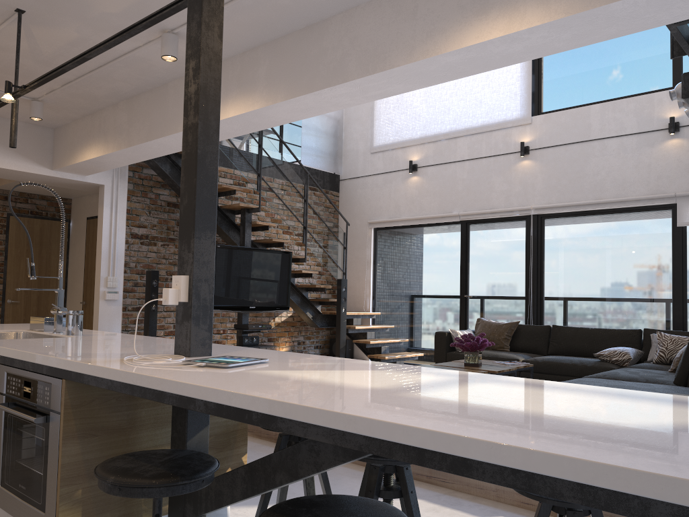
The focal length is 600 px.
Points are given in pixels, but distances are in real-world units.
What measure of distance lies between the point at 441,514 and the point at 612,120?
215 inches

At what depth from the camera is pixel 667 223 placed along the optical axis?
21.5 ft

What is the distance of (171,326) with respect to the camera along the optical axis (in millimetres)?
7367

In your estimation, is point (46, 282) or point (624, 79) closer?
point (624, 79)

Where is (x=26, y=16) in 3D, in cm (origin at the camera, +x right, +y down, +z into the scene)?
(-201, -159, 377)

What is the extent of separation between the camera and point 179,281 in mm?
2157

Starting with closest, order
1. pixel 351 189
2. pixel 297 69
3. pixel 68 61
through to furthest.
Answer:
pixel 68 61
pixel 297 69
pixel 351 189

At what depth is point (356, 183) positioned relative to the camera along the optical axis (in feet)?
31.1

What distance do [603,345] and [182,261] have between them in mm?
5376

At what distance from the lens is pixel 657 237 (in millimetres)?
6610

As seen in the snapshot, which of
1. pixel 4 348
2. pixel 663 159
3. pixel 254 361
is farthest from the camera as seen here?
pixel 663 159

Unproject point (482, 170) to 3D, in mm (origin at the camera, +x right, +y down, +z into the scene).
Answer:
(1849, -1303, 8015)

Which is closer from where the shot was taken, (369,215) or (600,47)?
(600,47)

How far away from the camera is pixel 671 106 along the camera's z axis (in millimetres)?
6511

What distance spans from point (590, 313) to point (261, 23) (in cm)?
517

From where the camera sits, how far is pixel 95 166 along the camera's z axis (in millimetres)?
6088

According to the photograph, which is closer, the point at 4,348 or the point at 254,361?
the point at 254,361

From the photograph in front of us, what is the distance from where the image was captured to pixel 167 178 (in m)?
6.82

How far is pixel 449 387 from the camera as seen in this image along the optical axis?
1552mm

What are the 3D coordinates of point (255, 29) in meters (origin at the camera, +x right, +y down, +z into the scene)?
(-0.58, -1.55, 3.88)

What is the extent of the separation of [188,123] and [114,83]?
3.17m

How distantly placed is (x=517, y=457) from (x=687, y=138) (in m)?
6.65

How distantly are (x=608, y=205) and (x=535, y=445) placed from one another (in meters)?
6.62
